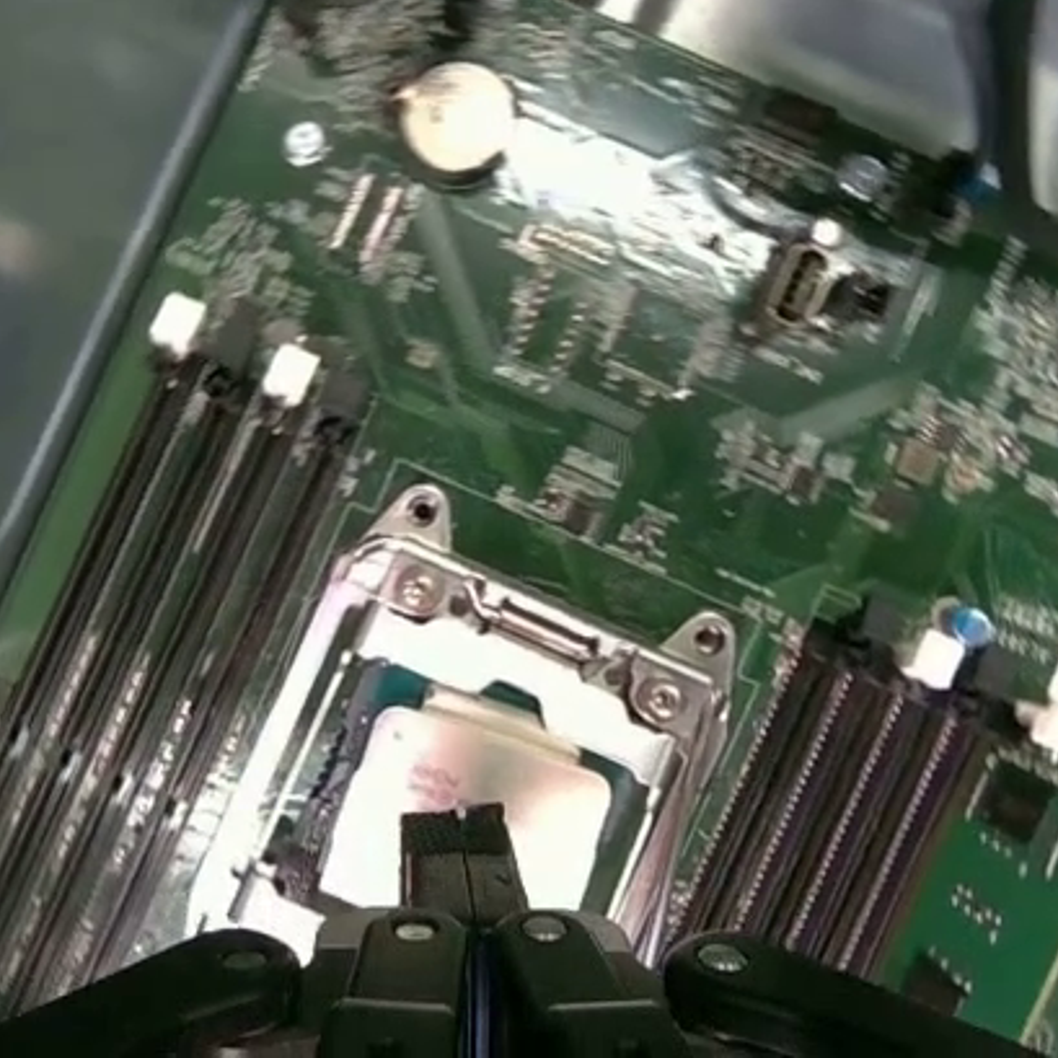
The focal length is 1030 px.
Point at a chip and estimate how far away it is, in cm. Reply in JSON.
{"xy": [1015, 800], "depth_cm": 16.4}
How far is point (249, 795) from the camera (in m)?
0.182
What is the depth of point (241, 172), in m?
0.187
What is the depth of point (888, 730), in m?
0.178
